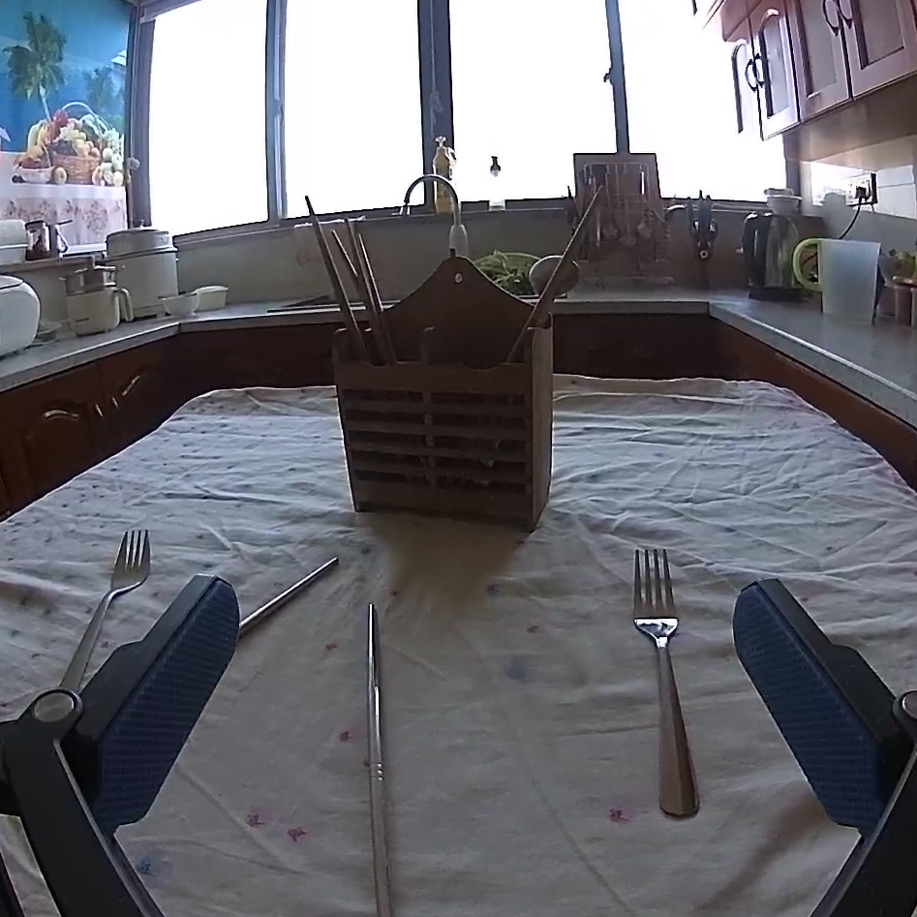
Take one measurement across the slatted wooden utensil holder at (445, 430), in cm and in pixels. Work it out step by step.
Physical span ≈ 18.9 cm
Edges: (443, 263), (443, 515)
Apparent span = 515 − 263 = 252 px
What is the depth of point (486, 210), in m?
1.89
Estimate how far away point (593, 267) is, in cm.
174.1
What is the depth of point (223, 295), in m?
1.86
